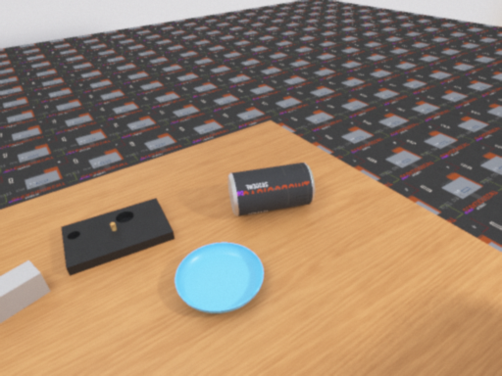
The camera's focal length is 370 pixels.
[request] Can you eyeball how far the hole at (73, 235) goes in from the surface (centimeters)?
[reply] 1.1
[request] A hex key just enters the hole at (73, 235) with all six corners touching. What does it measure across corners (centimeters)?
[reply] 1.7
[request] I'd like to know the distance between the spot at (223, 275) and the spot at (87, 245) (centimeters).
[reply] 19.4
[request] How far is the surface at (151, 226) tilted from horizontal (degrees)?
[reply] 0
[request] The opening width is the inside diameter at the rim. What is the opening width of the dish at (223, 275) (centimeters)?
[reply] 10.5
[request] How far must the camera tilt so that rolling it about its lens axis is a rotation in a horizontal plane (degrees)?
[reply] 55
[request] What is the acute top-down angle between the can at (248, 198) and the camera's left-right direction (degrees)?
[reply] 12
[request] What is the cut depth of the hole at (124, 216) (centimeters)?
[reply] 1.2
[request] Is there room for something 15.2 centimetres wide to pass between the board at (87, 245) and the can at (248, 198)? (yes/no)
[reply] no
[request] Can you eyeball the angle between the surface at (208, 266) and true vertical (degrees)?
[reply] 90
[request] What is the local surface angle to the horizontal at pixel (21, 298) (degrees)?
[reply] 90
